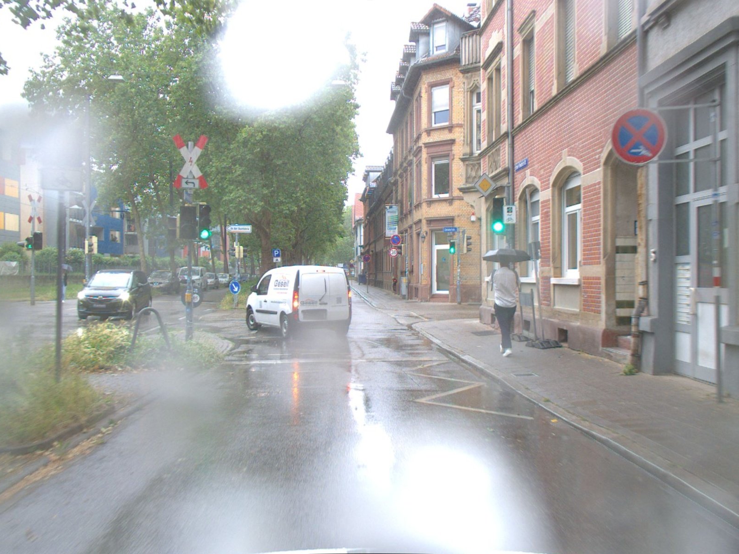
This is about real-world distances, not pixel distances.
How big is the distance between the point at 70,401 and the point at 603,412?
5.58m

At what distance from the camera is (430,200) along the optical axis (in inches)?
1453

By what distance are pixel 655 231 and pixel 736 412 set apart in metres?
3.51

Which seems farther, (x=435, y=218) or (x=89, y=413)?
(x=435, y=218)

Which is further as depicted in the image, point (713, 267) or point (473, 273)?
point (473, 273)

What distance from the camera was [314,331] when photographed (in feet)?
61.6

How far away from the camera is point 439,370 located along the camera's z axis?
12520mm

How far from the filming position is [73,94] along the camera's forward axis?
792cm

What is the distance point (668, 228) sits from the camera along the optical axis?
33.7 feet

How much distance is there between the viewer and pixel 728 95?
879 centimetres

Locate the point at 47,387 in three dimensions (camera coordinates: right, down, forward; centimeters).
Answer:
(-324, 106, 750)

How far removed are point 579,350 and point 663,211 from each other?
12.7ft

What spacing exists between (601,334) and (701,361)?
109 inches

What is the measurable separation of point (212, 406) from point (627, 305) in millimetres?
7136

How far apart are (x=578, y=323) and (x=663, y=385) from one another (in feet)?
16.1

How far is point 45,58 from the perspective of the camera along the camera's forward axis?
25.5 feet

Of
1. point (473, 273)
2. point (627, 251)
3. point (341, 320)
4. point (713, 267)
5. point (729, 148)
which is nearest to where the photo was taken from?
point (729, 148)

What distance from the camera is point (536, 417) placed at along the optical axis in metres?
8.40

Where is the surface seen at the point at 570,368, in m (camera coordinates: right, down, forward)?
(3.07, 1.34, 11.44)

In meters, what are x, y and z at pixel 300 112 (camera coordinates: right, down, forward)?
(-3.85, -8.80, 41.78)

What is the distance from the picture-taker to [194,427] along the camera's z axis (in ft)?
25.5

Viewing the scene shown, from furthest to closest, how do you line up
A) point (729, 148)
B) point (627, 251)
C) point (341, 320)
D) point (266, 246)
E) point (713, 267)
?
point (266, 246)
point (341, 320)
point (627, 251)
point (713, 267)
point (729, 148)

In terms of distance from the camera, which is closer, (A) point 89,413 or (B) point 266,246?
(A) point 89,413
